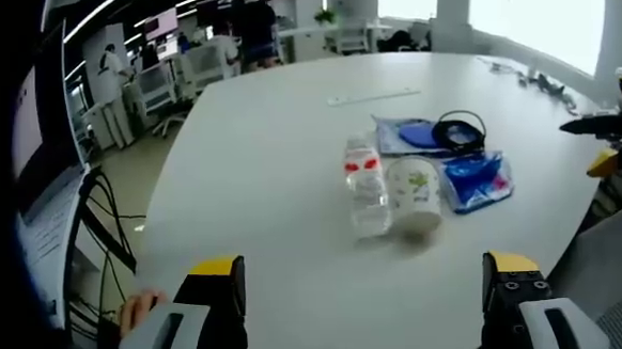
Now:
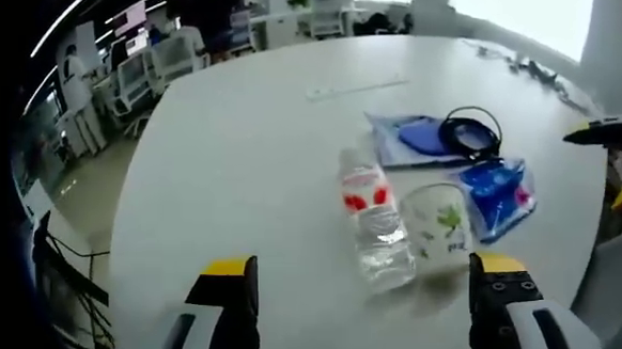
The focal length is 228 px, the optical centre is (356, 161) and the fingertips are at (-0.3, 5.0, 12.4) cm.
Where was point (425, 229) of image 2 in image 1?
[400, 188]
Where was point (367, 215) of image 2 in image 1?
[360, 181]
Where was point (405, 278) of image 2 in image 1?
[385, 225]
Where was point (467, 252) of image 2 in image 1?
[432, 206]
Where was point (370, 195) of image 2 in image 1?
[362, 163]
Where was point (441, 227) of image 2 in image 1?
[411, 186]
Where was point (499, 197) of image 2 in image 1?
[477, 181]
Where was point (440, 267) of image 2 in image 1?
[410, 216]
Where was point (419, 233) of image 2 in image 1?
[395, 191]
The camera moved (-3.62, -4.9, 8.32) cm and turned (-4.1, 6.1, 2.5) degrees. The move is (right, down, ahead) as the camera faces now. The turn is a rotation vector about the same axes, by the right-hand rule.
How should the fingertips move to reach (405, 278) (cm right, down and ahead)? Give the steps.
Same point in image 1: (385, 225)
Lens distortion: too large to triangulate
Depth by eye ≈ 18.3 cm
Right of the camera ≈ 4.4 cm
Down from the camera ≈ 10.5 cm
Offset = (right, down, depth) − fingertips = (4.4, 10.5, 18.3) − (-0.3, 5.0, 12.4) = (4.7, 5.5, 5.9) cm
Between the fingers? no
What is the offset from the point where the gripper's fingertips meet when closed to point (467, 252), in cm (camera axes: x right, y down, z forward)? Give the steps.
Same point in image 1: (432, 206)
Lens distortion: too large to triangulate
Depth by eye ≈ 16.7 cm
Right of the camera ≈ 9.5 cm
Down from the camera ≈ 7.8 cm
Offset = (right, down, depth) − fingertips = (9.5, 7.8, 16.7) − (-0.3, 5.0, 12.4) = (9.8, 2.8, 4.3) cm
Between the fingers? no
